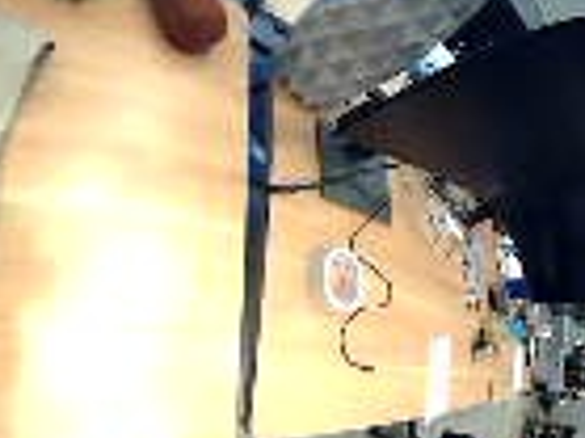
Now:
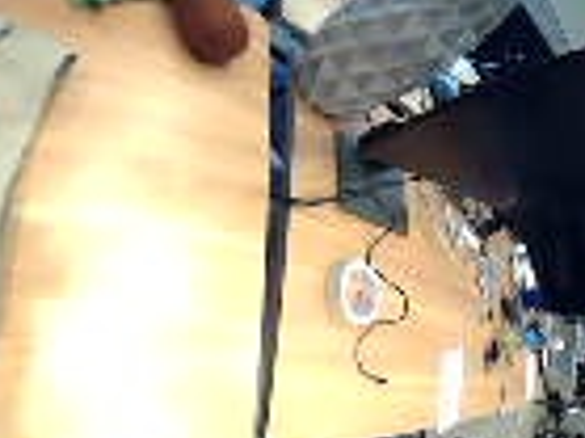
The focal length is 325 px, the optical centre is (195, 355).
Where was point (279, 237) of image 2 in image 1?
[260, 225]
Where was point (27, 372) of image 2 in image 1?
[3, 359]
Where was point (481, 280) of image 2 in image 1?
[467, 269]
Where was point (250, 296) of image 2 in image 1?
[229, 283]
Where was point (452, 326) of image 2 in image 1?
[438, 315]
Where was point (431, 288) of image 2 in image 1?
[415, 276]
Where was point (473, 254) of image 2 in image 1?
[457, 244]
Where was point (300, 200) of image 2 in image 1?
[281, 187]
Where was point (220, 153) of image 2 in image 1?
[196, 139]
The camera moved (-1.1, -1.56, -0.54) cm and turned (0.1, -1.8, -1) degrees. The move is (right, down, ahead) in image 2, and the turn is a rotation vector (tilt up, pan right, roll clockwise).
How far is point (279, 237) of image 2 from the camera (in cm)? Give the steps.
Match in image 1: (260, 225)
Lens distortion: too large to triangulate
Depth by eye ≈ 45.0 cm
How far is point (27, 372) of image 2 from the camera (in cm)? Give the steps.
Match in image 1: (3, 359)
Lens distortion: too large to triangulate
Depth by eye ≈ 28.4 cm
